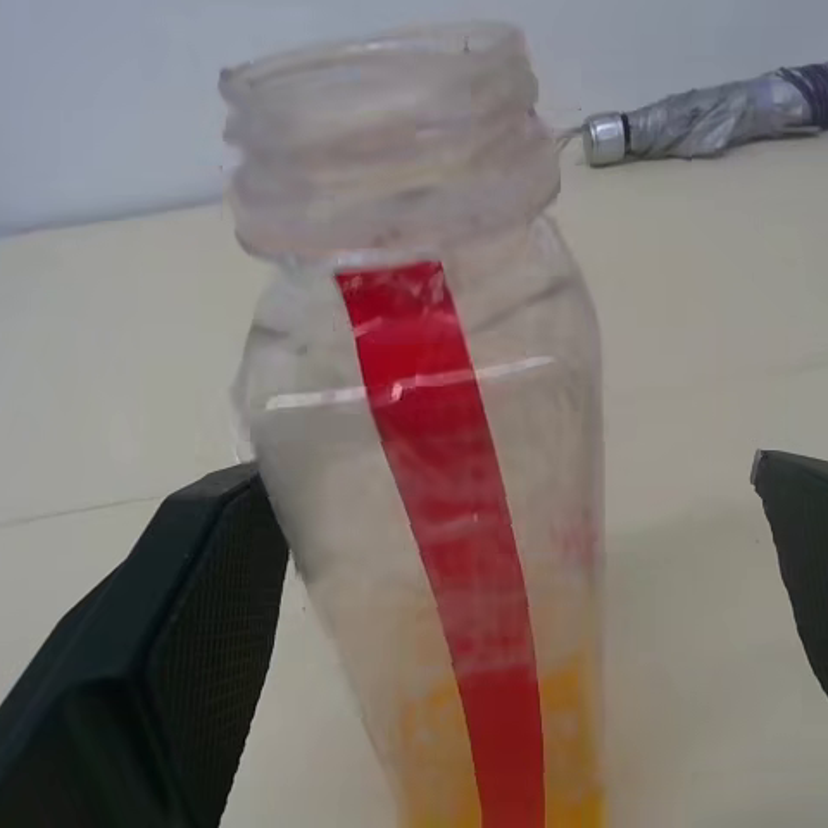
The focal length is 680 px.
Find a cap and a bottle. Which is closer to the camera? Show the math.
Cap: at (602, 130), depth ≈ 48.4 cm
Bottle: at (420, 383), depth ≈ 7.6 cm
Comparison: 7.6 < 48.4
Closer to the camera: bottle
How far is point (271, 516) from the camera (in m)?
0.082
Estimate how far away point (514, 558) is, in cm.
8.4
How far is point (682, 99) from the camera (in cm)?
48.8
